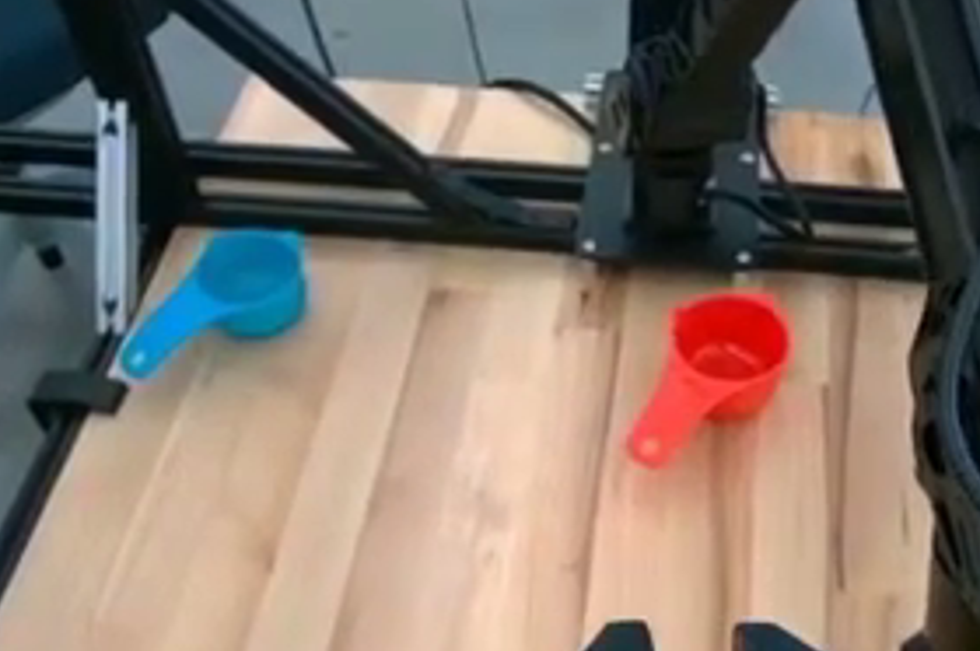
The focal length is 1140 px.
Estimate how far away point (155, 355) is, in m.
0.720
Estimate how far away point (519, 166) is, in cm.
84.8
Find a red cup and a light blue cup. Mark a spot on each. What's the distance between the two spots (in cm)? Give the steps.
Red cup: at (726, 334), depth ≈ 72.9 cm
Light blue cup: at (243, 292), depth ≈ 75.5 cm
Difference in the image plane ≈ 32.0 cm
Depth difference = 75.5 - 72.9 = 2.6 cm
Total distance = sqrt(difference in the image plane^2 + depth difference^2) = sqrt(32.0^2 + 2.6^2) = 32.1 cm
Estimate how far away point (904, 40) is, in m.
0.374
